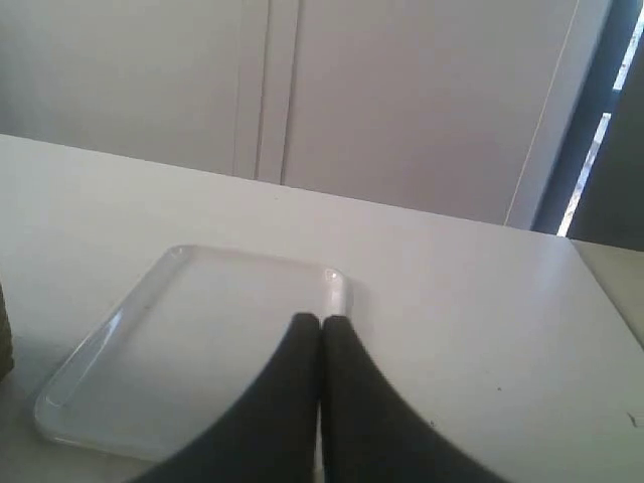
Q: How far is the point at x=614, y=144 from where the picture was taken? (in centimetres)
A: 91.6 centimetres
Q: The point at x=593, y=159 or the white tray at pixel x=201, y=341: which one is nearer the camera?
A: the white tray at pixel x=201, y=341
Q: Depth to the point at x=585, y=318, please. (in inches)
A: 20.8 inches
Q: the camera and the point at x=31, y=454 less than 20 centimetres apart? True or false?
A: false
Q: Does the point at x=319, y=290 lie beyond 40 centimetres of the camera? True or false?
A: true
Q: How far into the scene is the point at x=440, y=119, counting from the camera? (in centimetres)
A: 89.5 centimetres
